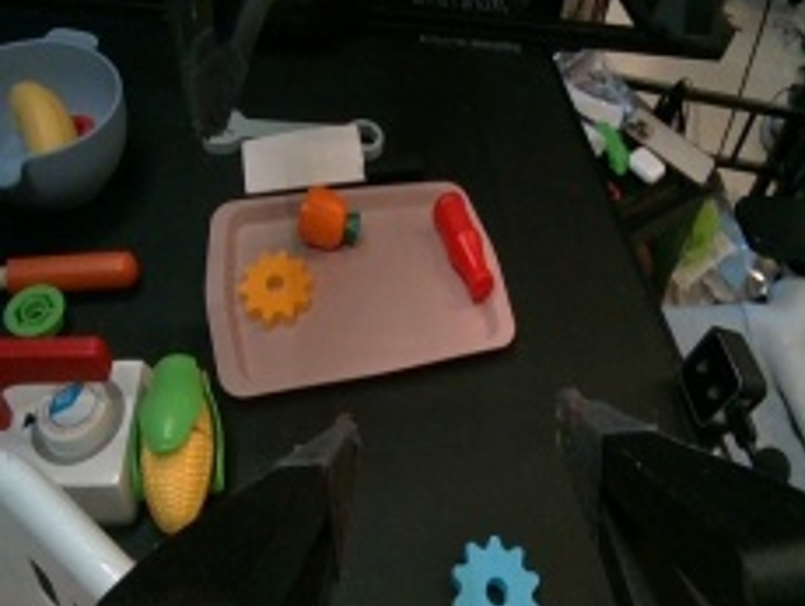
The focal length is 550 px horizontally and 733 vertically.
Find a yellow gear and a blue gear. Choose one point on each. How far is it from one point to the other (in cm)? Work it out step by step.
Yellow gear: pixel (274, 288), depth: about 42.7 cm
Blue gear: pixel (495, 597), depth: about 32.9 cm
Difference across the image: about 21.9 cm
Depth difference = 42.7 - 32.9 = 9.8 cm
Total distance = sqrt(difference across the image^2 + depth difference^2) = sqrt(21.9^2 + 9.8^2) = 24.0 cm
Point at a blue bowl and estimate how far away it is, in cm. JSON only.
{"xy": [89, 166], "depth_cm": 41.8}
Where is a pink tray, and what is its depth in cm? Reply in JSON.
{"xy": [386, 331], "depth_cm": 42.3}
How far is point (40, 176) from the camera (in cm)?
39.8
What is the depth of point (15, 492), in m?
0.209
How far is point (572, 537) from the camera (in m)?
0.360
